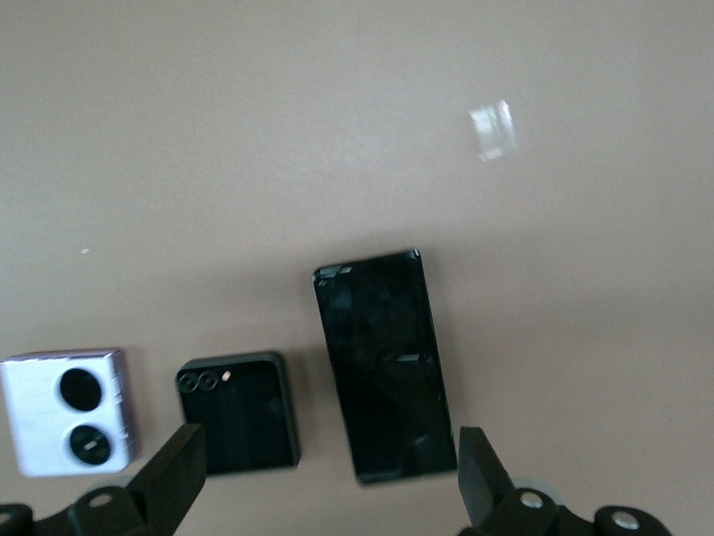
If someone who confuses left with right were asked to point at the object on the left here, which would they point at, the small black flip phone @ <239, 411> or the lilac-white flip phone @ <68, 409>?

the small black flip phone

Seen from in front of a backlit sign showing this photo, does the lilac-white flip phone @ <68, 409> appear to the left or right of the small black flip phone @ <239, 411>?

left

